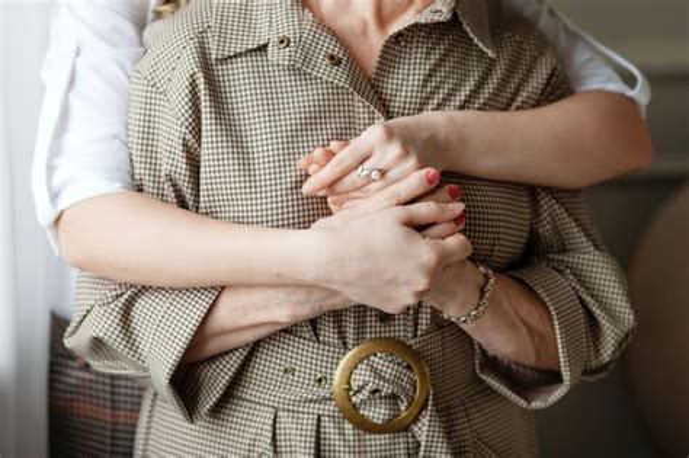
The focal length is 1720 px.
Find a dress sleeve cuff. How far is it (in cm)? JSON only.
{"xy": [567, 345], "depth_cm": 158.8}
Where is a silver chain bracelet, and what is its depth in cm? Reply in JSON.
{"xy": [481, 298], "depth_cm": 153.3}
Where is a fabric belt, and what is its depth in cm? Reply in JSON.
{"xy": [371, 381], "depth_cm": 151.9}
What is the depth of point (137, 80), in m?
1.562
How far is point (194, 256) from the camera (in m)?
1.488
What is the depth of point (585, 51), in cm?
172.3
